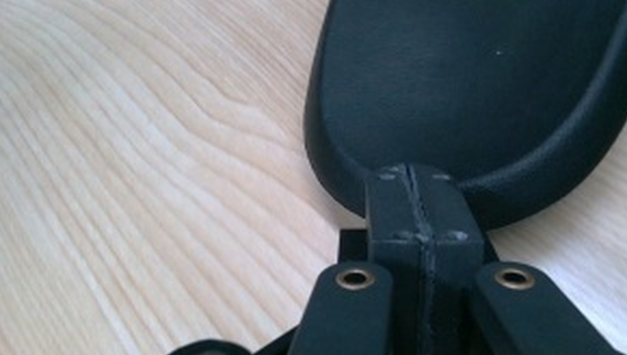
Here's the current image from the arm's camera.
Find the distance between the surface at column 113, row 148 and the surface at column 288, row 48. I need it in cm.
7.7 centimeters.
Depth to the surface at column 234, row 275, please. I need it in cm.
14.1 centimeters.
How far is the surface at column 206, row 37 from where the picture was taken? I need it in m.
0.207 meters.
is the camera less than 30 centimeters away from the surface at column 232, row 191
Yes.
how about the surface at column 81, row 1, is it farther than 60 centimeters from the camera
No.
